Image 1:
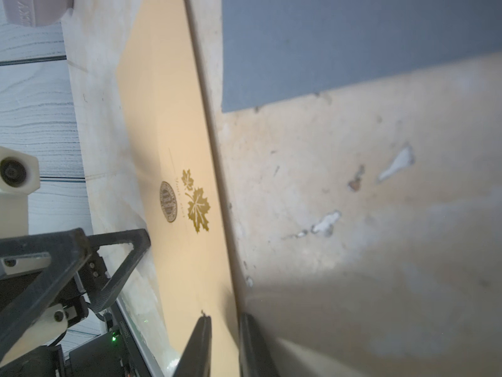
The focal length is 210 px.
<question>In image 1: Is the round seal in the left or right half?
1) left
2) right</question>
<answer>1</answer>
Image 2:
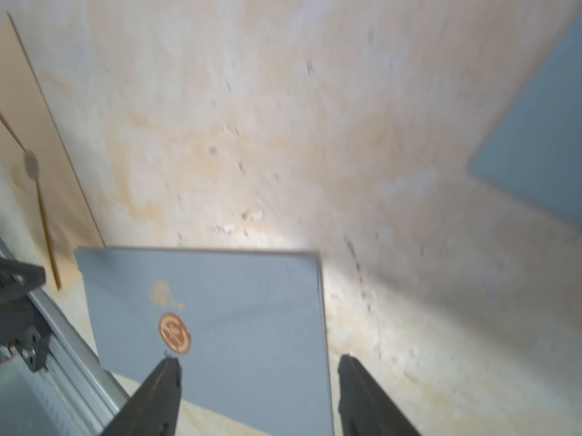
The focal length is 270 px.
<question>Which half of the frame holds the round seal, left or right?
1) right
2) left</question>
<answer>2</answer>
